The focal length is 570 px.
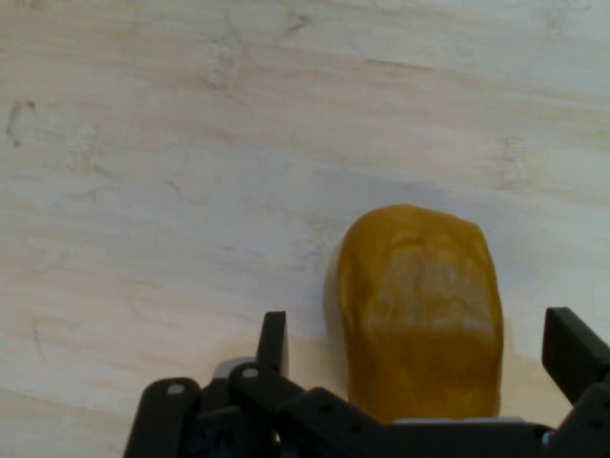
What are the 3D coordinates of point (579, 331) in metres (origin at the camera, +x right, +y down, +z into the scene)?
(0.072, 0.027, 0.152)

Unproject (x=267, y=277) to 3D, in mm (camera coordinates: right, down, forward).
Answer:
(-17, 22, 257)

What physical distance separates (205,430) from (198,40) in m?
0.212

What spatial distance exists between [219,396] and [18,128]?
0.211m

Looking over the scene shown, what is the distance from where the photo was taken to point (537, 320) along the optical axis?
9.57 inches

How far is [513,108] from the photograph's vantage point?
0.856 ft

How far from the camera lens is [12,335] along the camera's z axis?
26.2 cm

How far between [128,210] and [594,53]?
0.224 meters

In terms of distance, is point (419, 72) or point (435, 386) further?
point (419, 72)

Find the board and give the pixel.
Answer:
[191,171]

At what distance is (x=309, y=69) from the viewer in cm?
27.4

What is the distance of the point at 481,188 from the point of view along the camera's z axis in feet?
0.839

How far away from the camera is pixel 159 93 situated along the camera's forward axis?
0.278 m

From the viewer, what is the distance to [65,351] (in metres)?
0.259

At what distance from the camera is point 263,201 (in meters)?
0.264

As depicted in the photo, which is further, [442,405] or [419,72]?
[419,72]

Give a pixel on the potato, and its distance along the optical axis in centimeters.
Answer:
(419, 309), 18.9 centimeters

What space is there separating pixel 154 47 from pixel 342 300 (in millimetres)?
164
